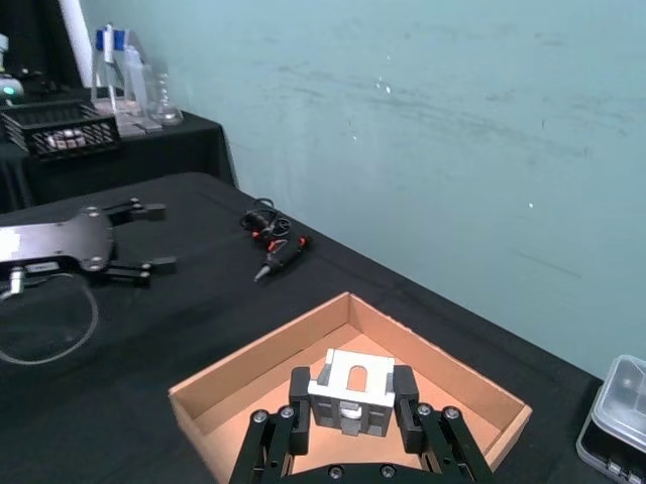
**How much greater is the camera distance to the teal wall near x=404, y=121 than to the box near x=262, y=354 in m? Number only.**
0.402

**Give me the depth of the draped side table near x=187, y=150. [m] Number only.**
1.220

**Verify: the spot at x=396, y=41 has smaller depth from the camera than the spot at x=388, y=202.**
yep

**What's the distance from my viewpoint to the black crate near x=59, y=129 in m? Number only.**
0.972

